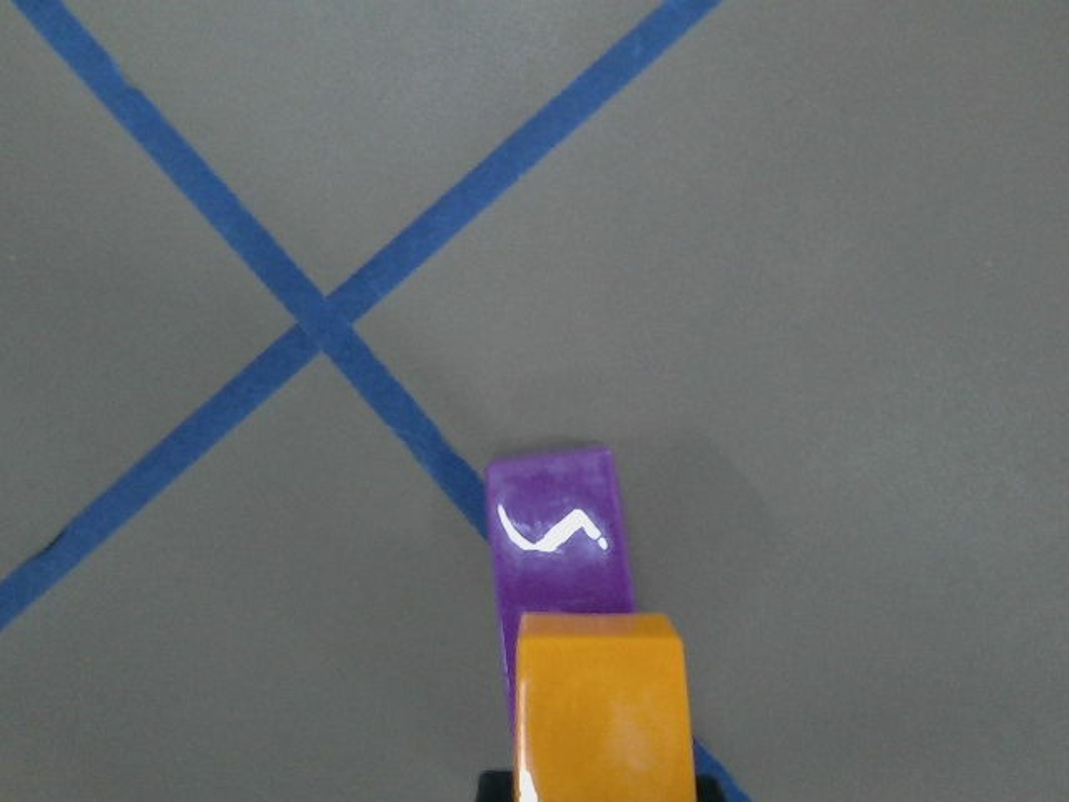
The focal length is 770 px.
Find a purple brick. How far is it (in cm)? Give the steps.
Pixel: (555, 517)
Edges: (496, 588), (629, 572)
Size in the image = √((629 − 496)² + (588 − 572)²) = 134 px
Real size ≈ 3.2 cm
Depth = focal length × real size ÷ size in the image = 770 × 3.2 ÷ 134 = 18.4 cm
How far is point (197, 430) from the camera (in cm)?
20.4
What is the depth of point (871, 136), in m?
0.200
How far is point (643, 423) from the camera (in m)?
0.202
